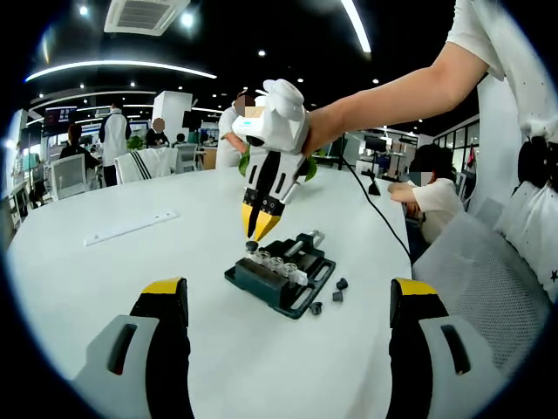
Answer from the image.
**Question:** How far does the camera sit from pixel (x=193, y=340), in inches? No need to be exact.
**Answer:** Approximately 6 inches.

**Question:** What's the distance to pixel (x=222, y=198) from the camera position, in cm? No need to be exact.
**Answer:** 65 centimeters, roughly.

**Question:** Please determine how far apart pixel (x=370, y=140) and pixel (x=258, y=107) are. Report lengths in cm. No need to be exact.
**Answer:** It's about 457 centimeters.

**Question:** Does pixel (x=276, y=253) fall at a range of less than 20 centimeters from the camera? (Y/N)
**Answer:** N

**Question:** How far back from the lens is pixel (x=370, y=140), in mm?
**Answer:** Somewhere near 3974 millimeters.

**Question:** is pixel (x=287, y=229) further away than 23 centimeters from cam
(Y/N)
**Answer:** Y

